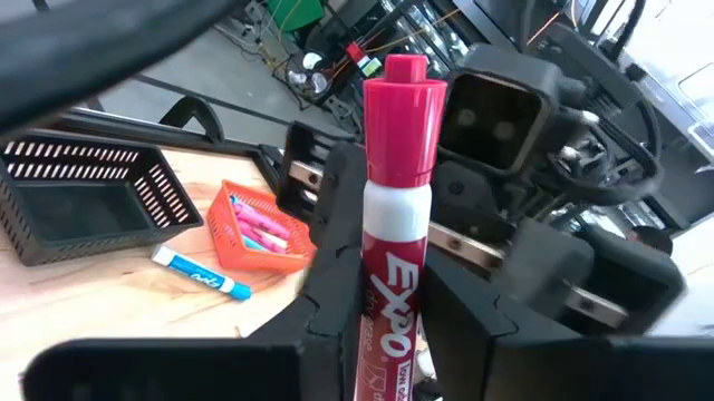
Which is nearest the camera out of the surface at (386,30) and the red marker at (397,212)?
red marker at (397,212)

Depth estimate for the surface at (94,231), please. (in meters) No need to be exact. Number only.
0.34

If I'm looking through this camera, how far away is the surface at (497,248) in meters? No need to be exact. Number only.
0.17

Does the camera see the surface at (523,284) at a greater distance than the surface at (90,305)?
No.

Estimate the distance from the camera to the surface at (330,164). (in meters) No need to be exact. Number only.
0.17

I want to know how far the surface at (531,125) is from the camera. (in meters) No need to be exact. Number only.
0.16

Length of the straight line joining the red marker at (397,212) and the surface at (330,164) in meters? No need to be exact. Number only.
0.10

